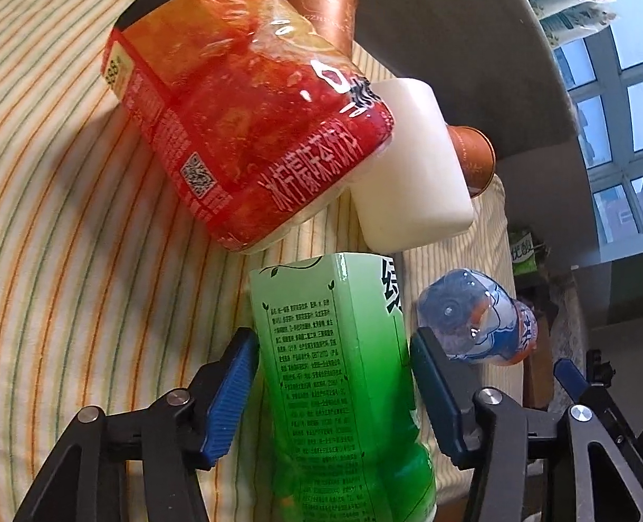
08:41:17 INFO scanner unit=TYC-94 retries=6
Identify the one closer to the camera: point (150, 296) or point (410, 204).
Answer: Point (150, 296)
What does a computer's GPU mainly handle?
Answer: Graphics and parallel computation
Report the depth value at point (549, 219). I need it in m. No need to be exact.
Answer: 0.65 metres
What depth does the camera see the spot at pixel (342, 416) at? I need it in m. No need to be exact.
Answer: 0.09 metres
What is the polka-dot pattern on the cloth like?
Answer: It's striped, not polka-dotted.
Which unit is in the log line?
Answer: TYC-94
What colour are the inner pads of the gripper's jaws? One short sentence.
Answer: The pads are blue.
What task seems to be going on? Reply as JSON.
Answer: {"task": "grasping a green package with a two-jaw gripper"}
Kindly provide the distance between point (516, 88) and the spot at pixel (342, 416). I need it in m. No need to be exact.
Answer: 0.48 metres
